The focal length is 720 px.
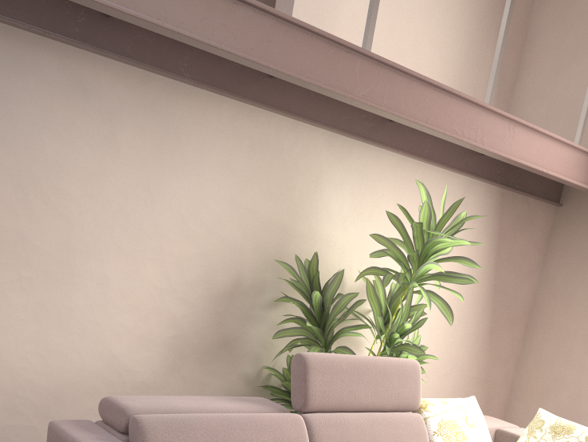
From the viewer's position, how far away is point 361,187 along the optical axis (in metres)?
4.45

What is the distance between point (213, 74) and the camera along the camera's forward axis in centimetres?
379

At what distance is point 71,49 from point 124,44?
0.79 ft

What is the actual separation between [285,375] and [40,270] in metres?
1.41

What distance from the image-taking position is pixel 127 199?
140 inches

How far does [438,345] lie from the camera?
198 inches

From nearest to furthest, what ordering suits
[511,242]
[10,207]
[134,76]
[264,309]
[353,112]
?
[10,207], [134,76], [264,309], [353,112], [511,242]

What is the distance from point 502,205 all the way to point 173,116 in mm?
2602

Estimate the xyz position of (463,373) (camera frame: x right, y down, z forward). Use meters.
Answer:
(1.25, 1.09, 5.22)

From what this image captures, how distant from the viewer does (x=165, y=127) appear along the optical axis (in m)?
3.66

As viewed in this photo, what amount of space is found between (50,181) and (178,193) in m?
0.62

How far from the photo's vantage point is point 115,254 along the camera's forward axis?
11.6 feet

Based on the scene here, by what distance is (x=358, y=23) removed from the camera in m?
4.47

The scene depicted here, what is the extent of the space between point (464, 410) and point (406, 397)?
41 cm

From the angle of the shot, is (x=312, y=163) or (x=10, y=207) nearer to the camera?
(x=10, y=207)

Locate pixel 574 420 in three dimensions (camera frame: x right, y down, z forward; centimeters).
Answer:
(208, 142, 516)

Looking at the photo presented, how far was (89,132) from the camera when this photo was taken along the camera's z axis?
343cm

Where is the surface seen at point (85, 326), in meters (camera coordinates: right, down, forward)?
(-0.99, 0.49, 3.44)

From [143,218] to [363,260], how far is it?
147cm

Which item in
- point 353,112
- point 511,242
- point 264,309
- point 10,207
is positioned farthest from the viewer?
point 511,242

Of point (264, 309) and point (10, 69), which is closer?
point (10, 69)

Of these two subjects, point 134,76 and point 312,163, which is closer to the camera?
point 134,76

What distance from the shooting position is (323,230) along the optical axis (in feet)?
14.1
